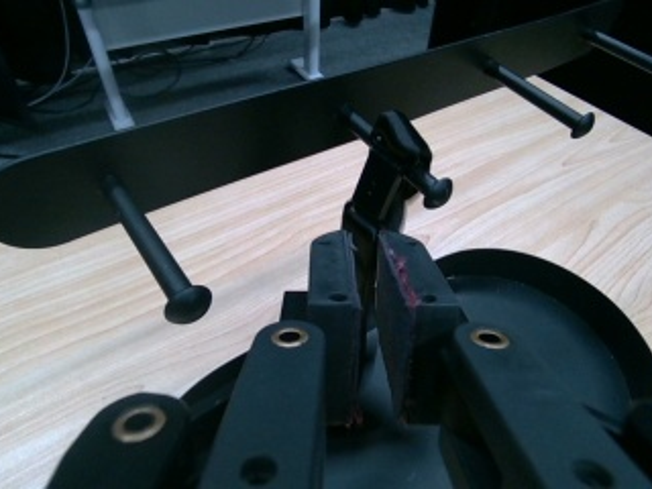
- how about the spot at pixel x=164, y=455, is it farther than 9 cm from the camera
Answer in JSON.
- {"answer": false}
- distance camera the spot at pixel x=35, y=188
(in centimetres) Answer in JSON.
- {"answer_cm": 8.9}
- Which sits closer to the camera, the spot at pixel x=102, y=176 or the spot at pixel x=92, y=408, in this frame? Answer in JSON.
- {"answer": "spot at pixel x=102, y=176"}
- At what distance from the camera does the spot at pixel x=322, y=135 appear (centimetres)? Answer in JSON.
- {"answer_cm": 12.8}
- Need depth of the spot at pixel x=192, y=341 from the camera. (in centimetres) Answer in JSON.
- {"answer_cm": 28.2}
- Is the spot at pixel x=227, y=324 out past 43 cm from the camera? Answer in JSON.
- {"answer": false}
